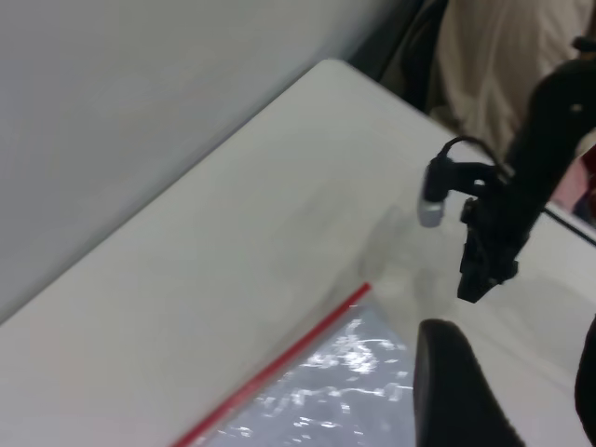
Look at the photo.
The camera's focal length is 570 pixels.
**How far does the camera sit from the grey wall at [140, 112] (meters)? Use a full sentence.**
The camera sees the grey wall at [140, 112] at a depth of 0.524 meters.

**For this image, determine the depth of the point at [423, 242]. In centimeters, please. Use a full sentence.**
Along the camera's viewing axis, the point at [423, 242] is 70.8 centimeters out.

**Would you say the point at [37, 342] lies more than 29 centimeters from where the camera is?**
Yep.

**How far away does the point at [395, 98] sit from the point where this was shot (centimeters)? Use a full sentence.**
In this image, the depth of the point at [395, 98] is roughly 86.7 centimeters.

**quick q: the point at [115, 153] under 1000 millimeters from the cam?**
Yep.

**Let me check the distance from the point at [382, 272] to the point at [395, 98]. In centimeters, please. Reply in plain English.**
Straight-line distance, the point at [382, 272] to the point at [395, 98]: 32.4 centimeters.

